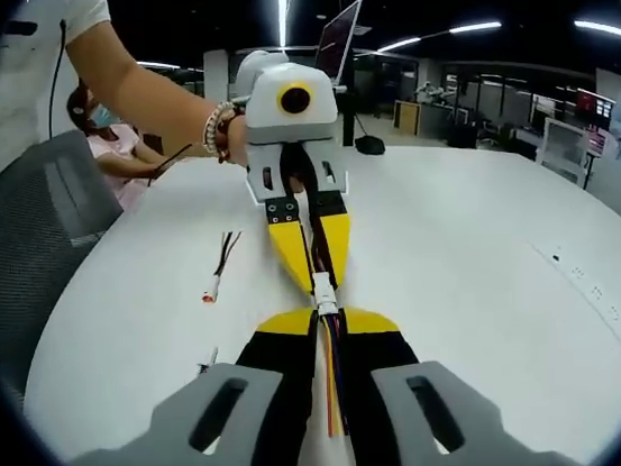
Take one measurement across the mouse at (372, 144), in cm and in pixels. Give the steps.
Actual size ≈ 6.8 cm
Opposite edges: (355, 144), (383, 144)
Apparent size = 383 - 355 = 28 px
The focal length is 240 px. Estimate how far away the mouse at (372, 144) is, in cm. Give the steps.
Depth = focal length × actual size / apparent size = 240 × 6.8 / 28 = 58.3 cm
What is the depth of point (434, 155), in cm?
57.2
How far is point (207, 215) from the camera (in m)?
0.29
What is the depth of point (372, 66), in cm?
505.4
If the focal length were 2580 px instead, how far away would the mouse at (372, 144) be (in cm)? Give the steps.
Depth = focal length × actual size / apparent size = 2580 × 6.8 / 28 = 626.6 cm
